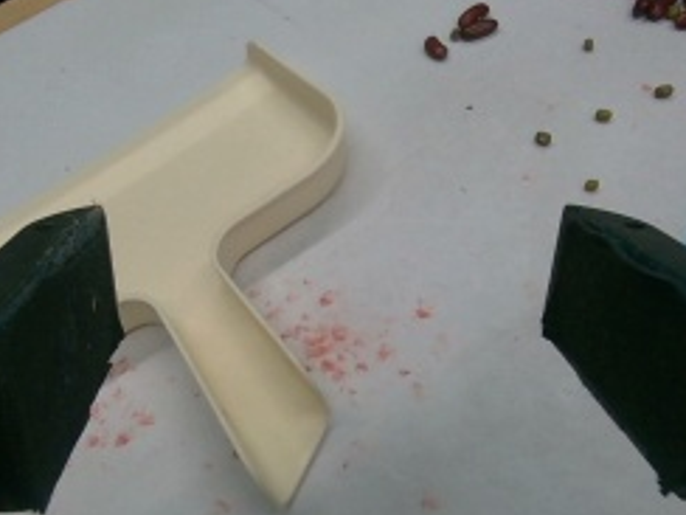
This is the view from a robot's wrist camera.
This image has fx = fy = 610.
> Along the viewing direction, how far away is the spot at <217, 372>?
around 192mm
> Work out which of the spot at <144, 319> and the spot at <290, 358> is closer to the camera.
the spot at <290, 358>
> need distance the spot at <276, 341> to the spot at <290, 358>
around 8mm
